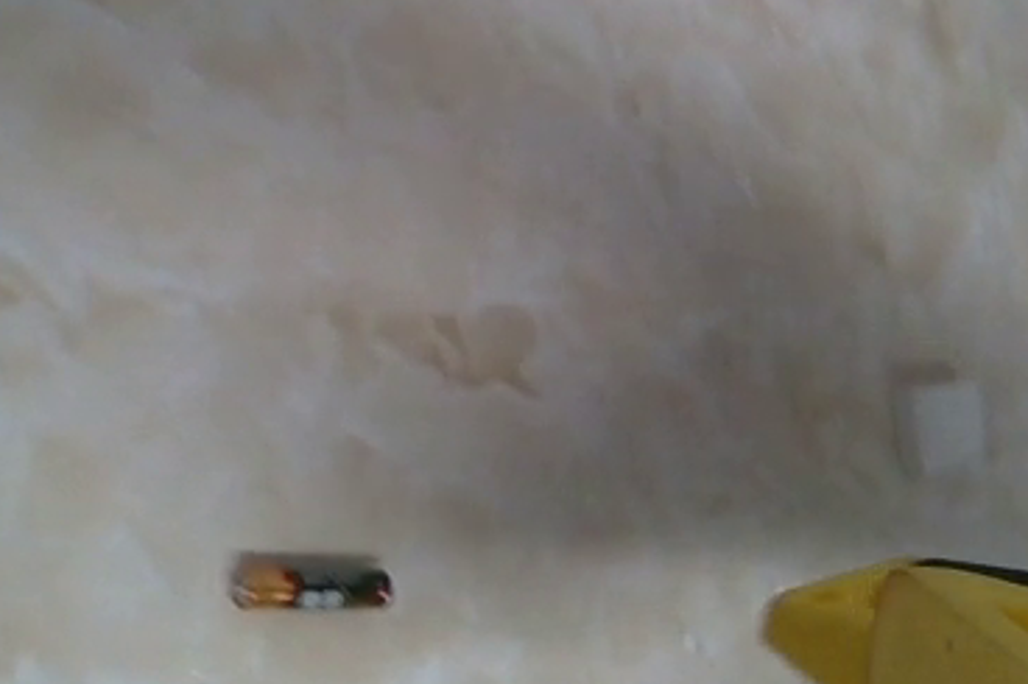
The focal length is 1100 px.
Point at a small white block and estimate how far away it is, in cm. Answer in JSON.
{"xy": [940, 422], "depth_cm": 47.5}
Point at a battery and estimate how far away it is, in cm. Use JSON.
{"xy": [269, 582], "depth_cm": 27.5}
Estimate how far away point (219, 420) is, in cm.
28.2
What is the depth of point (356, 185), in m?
0.318
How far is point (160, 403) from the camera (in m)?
0.274
